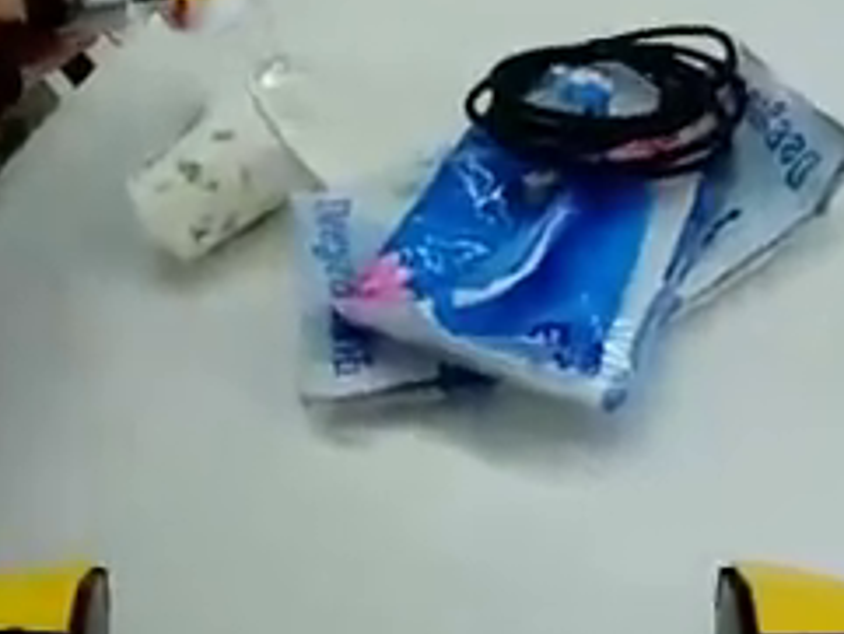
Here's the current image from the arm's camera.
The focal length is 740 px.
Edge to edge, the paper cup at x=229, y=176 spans 5.1 centimetres.
